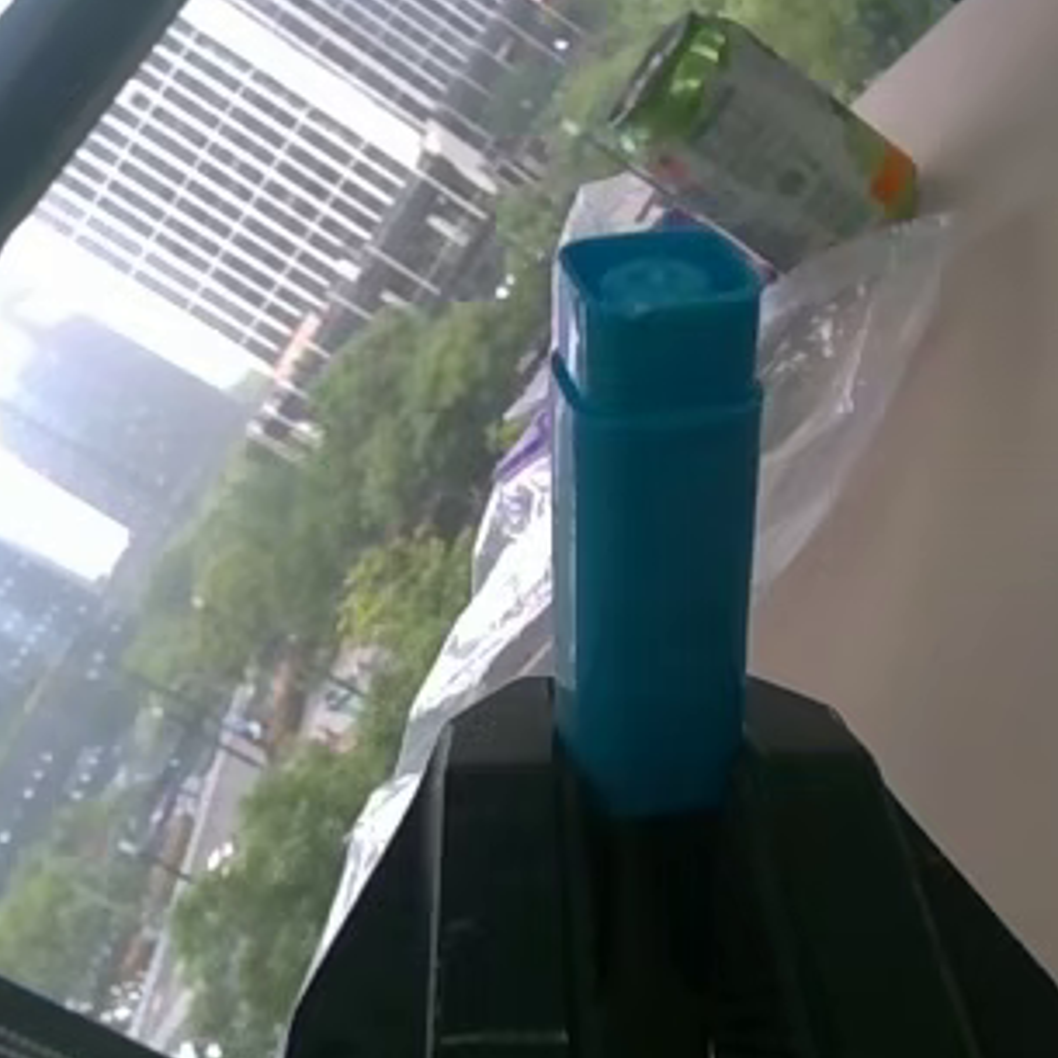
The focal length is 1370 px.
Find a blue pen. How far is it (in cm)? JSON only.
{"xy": [653, 515], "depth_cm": 7.4}
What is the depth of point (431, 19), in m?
1.238
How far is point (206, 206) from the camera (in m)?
1.054
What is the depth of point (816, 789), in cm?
7.6
